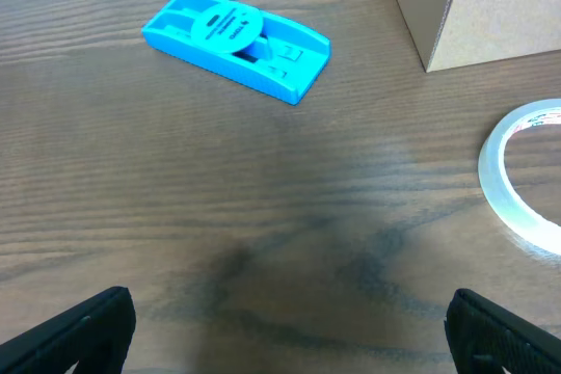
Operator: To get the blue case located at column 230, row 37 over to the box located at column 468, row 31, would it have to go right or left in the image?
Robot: Right
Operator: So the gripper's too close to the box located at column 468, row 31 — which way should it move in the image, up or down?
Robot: Down
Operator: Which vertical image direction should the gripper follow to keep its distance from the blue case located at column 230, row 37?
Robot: Down
